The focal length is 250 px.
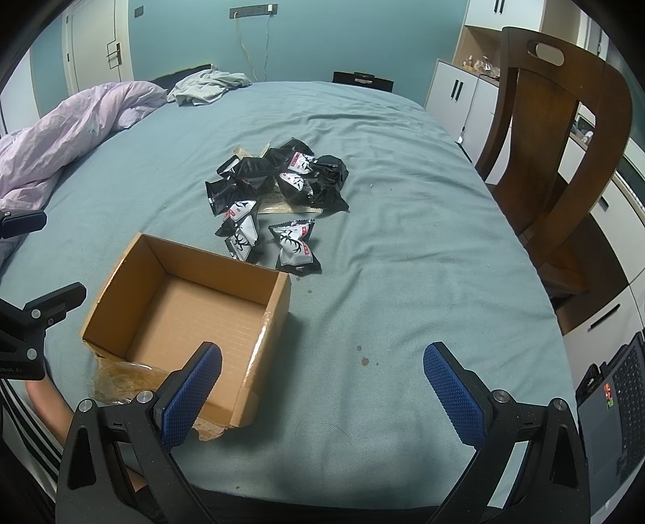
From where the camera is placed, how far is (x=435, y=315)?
0.267 m

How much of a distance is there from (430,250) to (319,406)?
0.245 meters

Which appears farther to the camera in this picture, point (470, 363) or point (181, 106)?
point (181, 106)

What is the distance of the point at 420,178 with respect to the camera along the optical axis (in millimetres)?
421

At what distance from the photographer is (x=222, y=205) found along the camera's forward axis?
0.329 m

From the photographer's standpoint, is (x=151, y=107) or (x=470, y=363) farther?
(x=151, y=107)

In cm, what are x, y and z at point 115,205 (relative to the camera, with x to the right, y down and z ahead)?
(-38.2, -12.7, 32.5)

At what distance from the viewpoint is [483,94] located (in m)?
0.859

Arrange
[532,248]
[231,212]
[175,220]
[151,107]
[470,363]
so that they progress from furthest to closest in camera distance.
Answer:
[151,107]
[532,248]
[175,220]
[231,212]
[470,363]

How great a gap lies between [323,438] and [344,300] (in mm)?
147

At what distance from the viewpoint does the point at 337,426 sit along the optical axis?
0.197m

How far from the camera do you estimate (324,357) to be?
23.5cm

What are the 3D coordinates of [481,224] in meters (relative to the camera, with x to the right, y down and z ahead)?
(0.283, -0.089, 0.372)

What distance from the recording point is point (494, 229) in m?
0.370

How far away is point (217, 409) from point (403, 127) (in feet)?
2.367

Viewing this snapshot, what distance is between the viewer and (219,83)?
656 millimetres

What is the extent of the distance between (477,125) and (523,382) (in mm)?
1359

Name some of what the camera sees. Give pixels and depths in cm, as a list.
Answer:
- bed (403, 282): 28.9 cm
- empty cardboard box (121, 278): 19.0 cm
